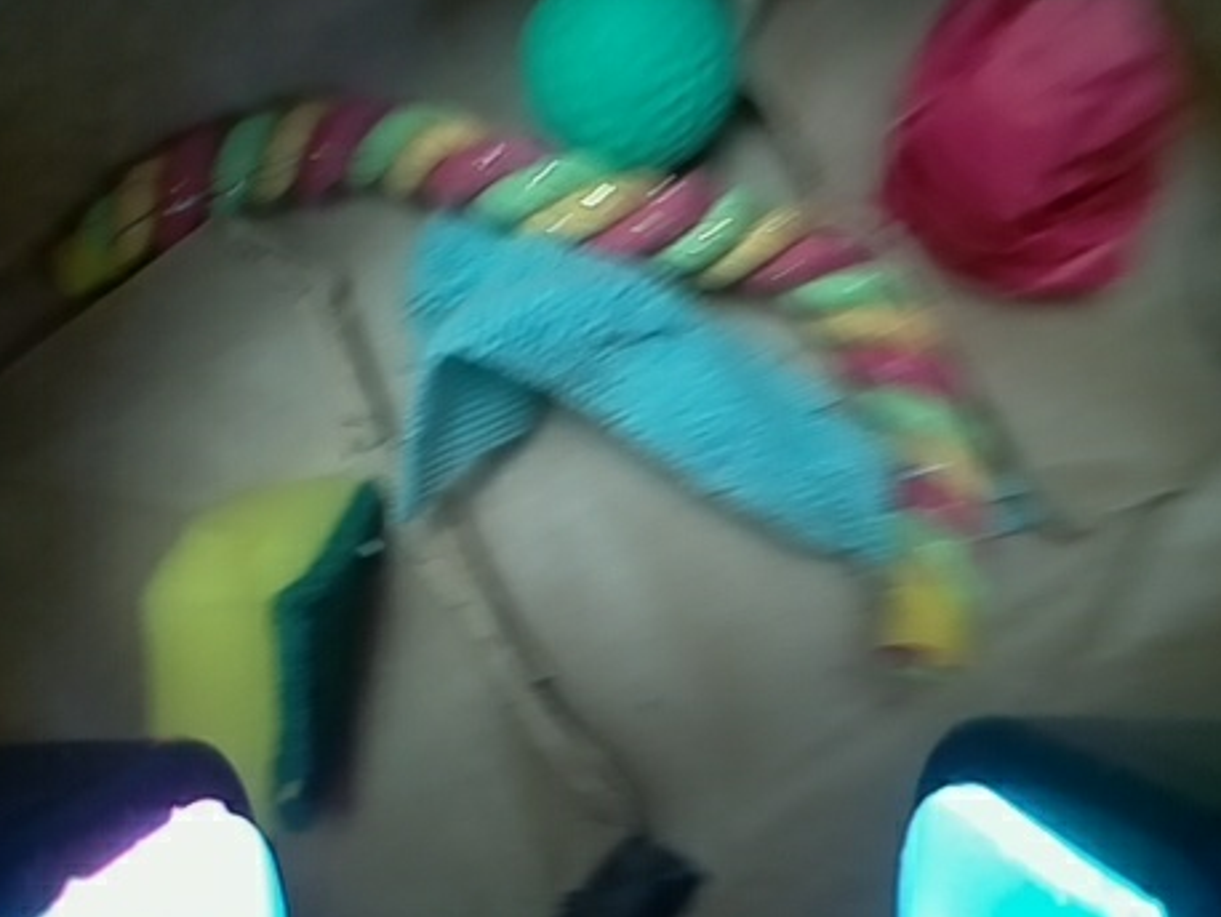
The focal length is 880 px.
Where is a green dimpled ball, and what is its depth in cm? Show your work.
Pixel: (630, 38)
Opposite edges: (523, 57), (737, 57)
Size in pixels = 737 − 523 = 214 px
Real size ≈ 3.9 cm
Depth = focal length × real size ÷ size in pixels = 880 × 3.9 ÷ 214 = 16.0 cm
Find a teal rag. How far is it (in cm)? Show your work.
Pixel: (529, 321)
Opposite edges: (422, 367), (839, 406)
Size in pixels = √((839 − 422)² + (406 − 367)²) = 419 px
Real size ≈ 7.5 cm
Depth = focal length × real size ÷ size in pixels = 880 × 7.5 ÷ 419 = 15.8 cm
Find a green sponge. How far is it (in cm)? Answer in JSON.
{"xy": [257, 606], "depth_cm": 14.1}
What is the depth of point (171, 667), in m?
0.145
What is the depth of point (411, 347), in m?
0.183
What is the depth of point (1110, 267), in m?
0.159
